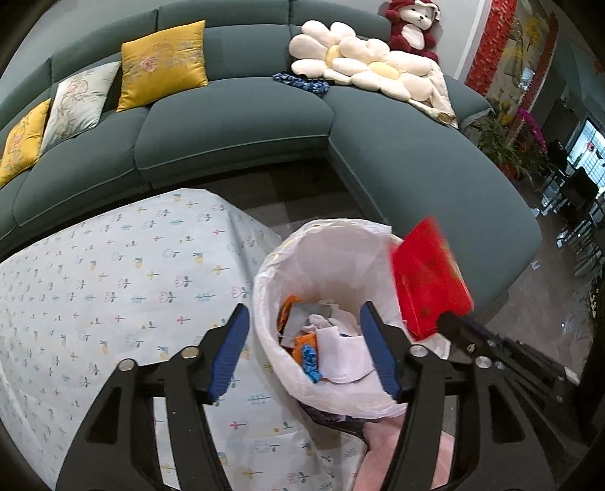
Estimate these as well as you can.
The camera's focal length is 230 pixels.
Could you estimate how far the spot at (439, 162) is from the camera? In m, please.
0.591 meters
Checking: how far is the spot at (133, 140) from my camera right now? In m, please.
0.556 meters
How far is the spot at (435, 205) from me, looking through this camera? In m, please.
0.500 meters
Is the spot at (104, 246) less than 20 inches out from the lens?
yes
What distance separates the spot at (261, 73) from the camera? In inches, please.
35.6 inches
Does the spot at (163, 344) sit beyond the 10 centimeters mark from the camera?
yes
